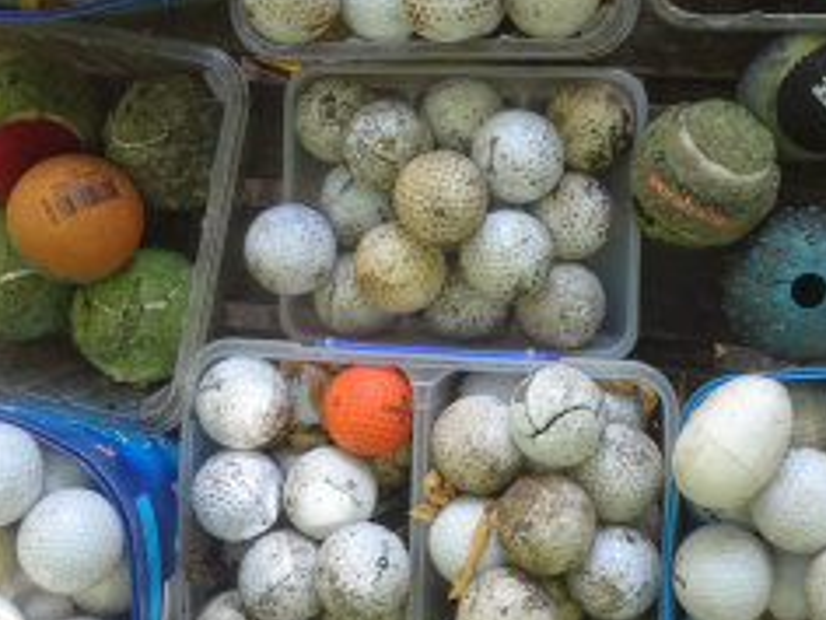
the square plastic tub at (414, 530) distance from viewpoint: 721 mm
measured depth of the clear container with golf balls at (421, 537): 721 mm
